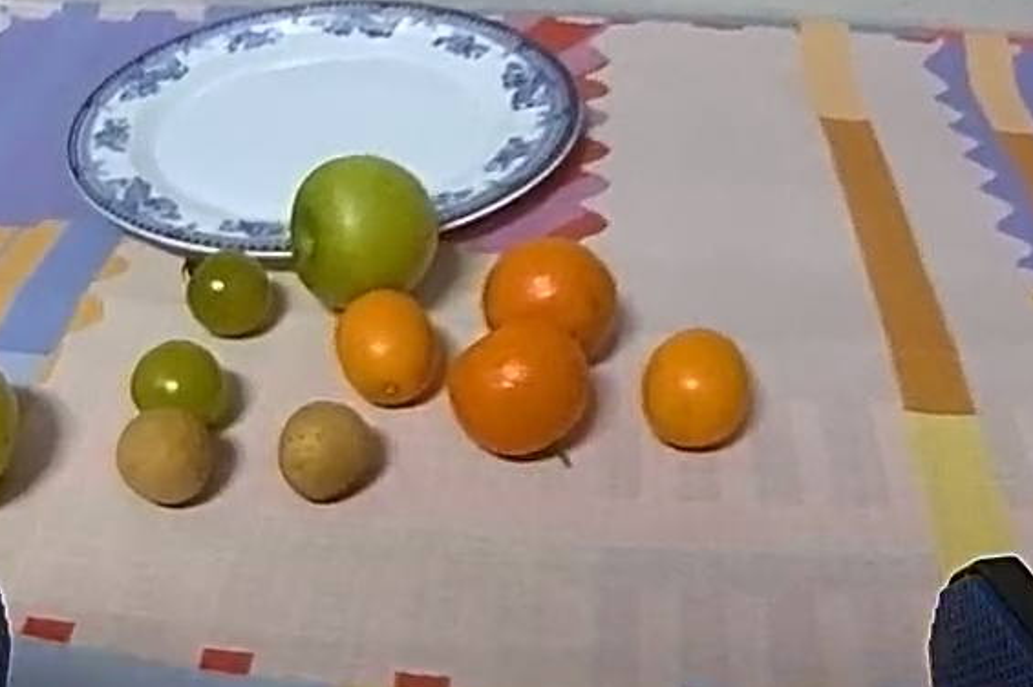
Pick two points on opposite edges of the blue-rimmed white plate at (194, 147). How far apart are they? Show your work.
Physical size: about 21.9 cm
Opposite edges: (72, 168), (571, 82)
Size in the image = sqrt((571 - 72)^2 + (168 - 82)^2) = 506 px
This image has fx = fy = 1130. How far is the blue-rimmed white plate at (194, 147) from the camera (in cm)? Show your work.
Depth = focal length * physical size / size in the image = 1130 * 21.9 / 506 = 48.9 cm
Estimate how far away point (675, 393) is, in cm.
31.9
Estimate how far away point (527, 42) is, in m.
0.53
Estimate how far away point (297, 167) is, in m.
0.46
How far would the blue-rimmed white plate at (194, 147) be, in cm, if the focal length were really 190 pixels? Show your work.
Depth = focal length * physical size / size in the image = 190 * 21.9 / 506 = 8.2 cm
